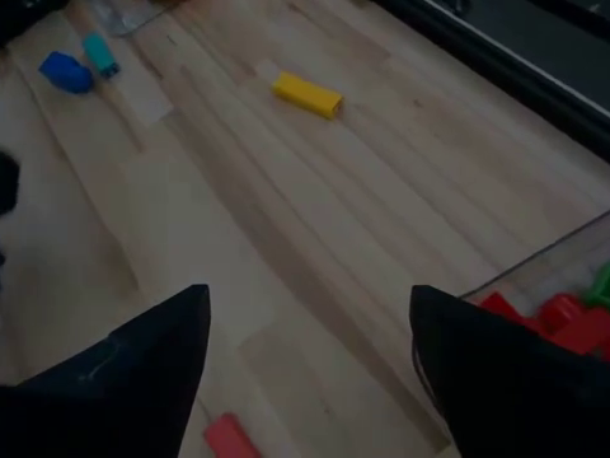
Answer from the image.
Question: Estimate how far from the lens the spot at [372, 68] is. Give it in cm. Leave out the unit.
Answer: 44.1

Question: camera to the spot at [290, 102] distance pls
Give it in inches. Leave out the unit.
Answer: 17.3

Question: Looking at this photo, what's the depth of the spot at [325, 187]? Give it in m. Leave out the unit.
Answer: 0.394

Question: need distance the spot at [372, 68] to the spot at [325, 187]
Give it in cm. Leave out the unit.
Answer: 14.7

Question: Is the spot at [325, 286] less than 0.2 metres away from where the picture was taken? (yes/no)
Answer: No

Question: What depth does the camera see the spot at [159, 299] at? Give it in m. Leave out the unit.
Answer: 0.376

